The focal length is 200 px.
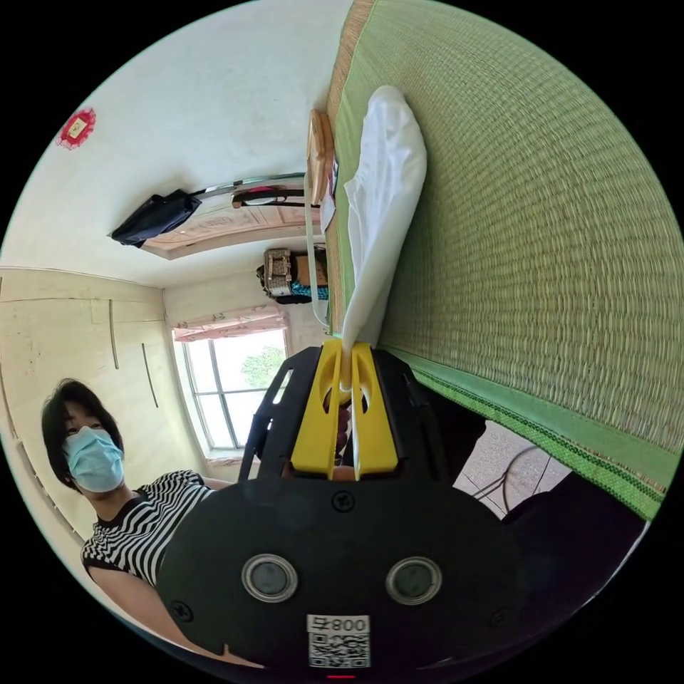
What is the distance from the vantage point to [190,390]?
2.819m

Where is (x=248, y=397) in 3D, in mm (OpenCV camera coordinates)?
(-1557, 765, 2994)

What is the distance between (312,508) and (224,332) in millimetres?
3043

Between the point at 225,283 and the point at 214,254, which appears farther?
the point at 225,283

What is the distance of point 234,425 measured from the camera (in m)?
3.082

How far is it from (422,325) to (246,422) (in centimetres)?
360.1

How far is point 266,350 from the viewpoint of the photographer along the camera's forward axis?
2.841 meters

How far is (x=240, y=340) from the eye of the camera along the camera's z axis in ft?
9.067

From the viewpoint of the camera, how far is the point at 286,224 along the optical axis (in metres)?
1.584

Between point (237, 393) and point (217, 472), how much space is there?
1673 millimetres

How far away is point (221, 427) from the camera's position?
120.98 inches

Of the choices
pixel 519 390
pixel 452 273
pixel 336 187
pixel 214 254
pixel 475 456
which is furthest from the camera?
pixel 214 254

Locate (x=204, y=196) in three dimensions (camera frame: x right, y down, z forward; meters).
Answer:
(-0.828, -0.909, 0.806)

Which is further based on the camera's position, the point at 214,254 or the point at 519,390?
the point at 214,254

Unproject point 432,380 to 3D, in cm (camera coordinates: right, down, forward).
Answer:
(8.7, 3.1, 18.7)

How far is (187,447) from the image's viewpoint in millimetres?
2572

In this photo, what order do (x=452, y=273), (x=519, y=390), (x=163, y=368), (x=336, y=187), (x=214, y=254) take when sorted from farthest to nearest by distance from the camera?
1. (x=163, y=368)
2. (x=214, y=254)
3. (x=336, y=187)
4. (x=452, y=273)
5. (x=519, y=390)

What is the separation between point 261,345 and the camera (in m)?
2.811

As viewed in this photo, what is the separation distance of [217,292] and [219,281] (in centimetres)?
15.6

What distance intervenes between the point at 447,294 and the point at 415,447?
136mm

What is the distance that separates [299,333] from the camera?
2724 millimetres

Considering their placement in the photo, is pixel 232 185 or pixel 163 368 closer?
pixel 232 185

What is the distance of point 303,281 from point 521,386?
2194mm
